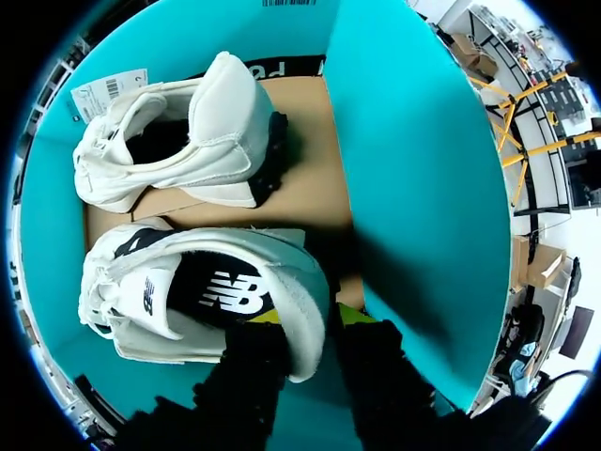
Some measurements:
Input: Depth-wise, which is further back, pixel [379, 104] or pixel [312, 136]?
Output: pixel [312, 136]
Input: Depth-wise, which is further back, pixel [408, 130] or pixel [193, 180]?
Output: pixel [193, 180]
Input: Depth-wise, which is further back, pixel [207, 103] or pixel [314, 231]?
Output: pixel [314, 231]
Input: Tell me the distance between pixel [312, 136] and pixel [408, 130].
Output: about 122 mm
